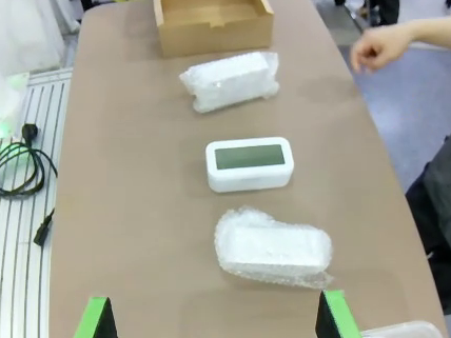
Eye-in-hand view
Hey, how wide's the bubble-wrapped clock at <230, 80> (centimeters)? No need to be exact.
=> Around 8 centimeters across.
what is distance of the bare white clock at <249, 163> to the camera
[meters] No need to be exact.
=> 0.60 meters.
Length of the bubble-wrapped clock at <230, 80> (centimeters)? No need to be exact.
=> 16 centimeters end to end.
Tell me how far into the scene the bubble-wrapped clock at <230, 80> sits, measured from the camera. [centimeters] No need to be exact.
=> The camera is 65 centimeters from the bubble-wrapped clock at <230, 80>.
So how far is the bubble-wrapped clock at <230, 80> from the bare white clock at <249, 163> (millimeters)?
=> Somewhere around 164 millimeters.
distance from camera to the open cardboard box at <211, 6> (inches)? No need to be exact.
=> 35 inches from the camera.
